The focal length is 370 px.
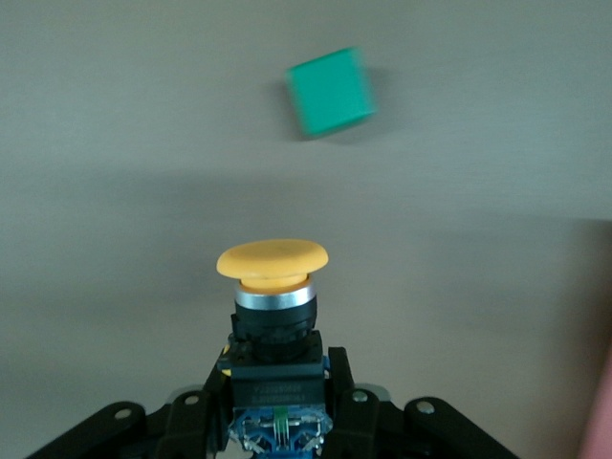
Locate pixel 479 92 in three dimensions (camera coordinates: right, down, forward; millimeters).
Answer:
(139, -113, 298)

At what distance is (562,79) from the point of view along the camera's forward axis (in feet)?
0.959

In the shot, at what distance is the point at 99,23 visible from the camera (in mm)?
308

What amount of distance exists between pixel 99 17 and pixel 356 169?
25.0 centimetres

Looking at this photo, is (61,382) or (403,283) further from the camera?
(61,382)

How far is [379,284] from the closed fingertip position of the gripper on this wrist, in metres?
0.185

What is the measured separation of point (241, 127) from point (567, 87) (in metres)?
0.267

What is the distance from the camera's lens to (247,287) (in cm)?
13.2

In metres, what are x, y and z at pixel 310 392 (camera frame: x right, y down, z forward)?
(0.001, 0.055, 0.124)

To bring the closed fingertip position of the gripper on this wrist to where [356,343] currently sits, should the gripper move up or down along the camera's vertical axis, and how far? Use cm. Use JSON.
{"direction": "down", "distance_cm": 4.5}

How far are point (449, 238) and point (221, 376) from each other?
24.8 cm

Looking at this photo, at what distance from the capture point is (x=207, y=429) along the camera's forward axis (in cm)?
10.2

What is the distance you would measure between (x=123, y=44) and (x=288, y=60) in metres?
0.141

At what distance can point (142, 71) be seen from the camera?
313mm

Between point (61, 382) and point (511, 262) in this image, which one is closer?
point (511, 262)

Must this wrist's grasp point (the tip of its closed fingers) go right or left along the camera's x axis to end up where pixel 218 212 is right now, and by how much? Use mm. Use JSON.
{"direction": "left", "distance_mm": 69}

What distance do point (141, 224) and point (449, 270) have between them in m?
0.282

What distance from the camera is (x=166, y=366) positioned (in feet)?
1.190

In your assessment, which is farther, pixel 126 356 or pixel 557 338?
pixel 126 356

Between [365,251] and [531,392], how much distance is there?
0.204 metres

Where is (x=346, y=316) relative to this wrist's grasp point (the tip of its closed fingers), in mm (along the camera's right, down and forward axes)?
(46, 18, 176)

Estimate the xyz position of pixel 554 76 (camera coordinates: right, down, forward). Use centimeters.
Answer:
(19.6, -12.4, 29.2)

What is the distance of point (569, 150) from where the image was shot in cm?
30.1

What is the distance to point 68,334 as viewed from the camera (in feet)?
1.190

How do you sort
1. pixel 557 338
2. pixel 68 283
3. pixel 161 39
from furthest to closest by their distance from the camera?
pixel 68 283 → pixel 557 338 → pixel 161 39

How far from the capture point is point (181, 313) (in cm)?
35.1

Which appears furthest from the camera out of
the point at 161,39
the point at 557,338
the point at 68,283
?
the point at 68,283
